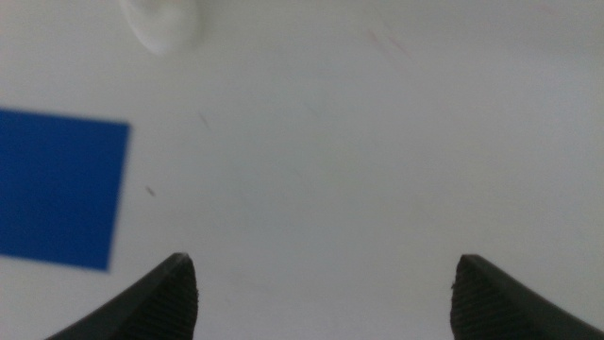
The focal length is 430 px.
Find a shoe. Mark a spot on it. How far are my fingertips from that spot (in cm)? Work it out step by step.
Where the fingertips would meet: at (322, 287), depth ≈ 11.9 cm
Shoe: at (162, 22), depth ≈ 31.5 cm
Ahead = object depth − fingertip depth = 31.5 − 11.9 = 19.6 cm
Right of the fingertips ≈ -10.5 cm
Down from the fingertips ≈ -14.2 cm
Distance = √(ahead² + right² + down²) = √(19.6² + (-10.5)² + (-14.2)²) = 26.4 cm
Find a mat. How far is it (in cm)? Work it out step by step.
Pixel: (57, 189)
Edge pixels: (48, 261), (65, 118)
Size in pixels = √((65 − 48)² + (261 − 118)²) = 144 px
True size ≈ 10.1 cm
Distance = focal length × true size / size in pixels = 430 × 10.1 / 144 = 30.2 cm
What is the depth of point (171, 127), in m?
0.301
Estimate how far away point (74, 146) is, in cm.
30.6
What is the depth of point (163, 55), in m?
0.311
